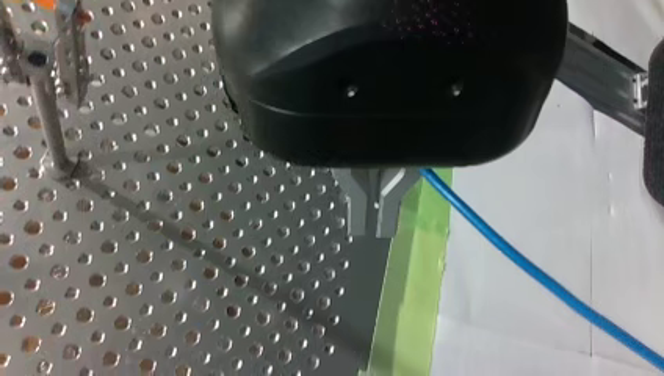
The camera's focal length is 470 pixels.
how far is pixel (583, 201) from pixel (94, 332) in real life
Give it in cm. 44.1 cm
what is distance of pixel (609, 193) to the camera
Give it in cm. 49.8 cm
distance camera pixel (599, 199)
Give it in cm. 48.8 cm
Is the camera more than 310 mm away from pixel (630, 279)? yes
